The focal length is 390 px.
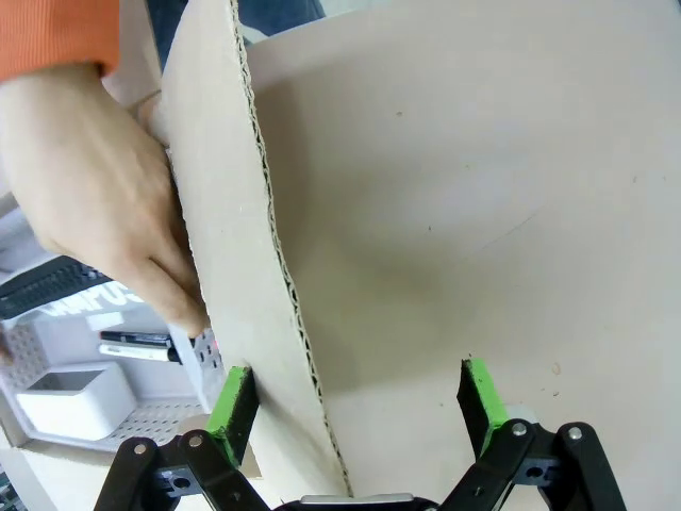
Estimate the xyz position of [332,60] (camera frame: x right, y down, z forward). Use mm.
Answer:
(-7, -155, 264)

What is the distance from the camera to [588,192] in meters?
0.239

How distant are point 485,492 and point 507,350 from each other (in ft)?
0.706

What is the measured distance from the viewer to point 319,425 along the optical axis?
11.6 centimetres

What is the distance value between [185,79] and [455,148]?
18.7 cm

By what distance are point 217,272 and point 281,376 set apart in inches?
2.16

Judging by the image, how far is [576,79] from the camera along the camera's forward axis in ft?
0.750

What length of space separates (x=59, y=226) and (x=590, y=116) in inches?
13.56

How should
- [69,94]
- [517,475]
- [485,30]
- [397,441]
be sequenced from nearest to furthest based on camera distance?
1. [517,475]
2. [69,94]
3. [485,30]
4. [397,441]

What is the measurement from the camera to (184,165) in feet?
0.527

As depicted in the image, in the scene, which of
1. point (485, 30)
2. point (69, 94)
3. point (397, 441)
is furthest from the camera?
point (397, 441)

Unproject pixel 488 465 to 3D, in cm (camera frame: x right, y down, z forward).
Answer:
(3.6, 4.9, 8.1)

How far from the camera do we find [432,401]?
284 mm

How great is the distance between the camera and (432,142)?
0.849ft

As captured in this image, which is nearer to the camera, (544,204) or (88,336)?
(544,204)

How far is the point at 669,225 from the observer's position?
0.740 ft

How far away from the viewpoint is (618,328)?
0.246 meters

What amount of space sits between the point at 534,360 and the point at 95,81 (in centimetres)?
33.7

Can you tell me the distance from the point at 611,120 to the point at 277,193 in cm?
26.6

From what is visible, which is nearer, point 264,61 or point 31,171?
point 31,171

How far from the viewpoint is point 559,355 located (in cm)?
25.9

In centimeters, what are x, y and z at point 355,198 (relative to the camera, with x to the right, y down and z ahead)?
(1.0, -4.8, 27.5)

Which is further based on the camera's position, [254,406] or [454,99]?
[454,99]
